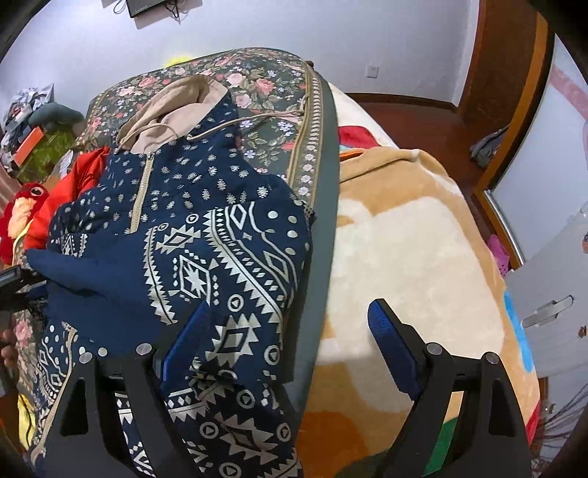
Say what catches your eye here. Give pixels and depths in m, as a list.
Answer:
- tan blanket [412, 250]: 0.189 m

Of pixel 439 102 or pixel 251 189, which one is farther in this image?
pixel 439 102

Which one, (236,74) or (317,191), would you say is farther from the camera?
(236,74)

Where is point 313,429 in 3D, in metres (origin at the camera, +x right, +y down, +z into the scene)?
(0.018, 0.128, 0.116)

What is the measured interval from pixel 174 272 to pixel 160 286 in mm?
16

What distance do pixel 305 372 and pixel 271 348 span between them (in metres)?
0.043

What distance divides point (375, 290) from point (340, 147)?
217mm

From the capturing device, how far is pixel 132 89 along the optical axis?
45.4cm

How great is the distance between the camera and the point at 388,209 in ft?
0.706

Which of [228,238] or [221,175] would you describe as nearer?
[228,238]

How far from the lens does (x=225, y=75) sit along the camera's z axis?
41.1 cm

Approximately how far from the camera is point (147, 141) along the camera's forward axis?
0.275 metres

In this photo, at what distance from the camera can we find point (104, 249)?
0.707 feet

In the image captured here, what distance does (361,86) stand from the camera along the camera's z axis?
128.1 centimetres

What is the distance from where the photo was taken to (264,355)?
0.396 feet

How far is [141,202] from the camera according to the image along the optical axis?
0.246m

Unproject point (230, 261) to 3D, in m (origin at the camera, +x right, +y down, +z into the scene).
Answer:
(-0.041, 0.014, 0.160)

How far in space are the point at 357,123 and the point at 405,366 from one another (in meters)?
0.428
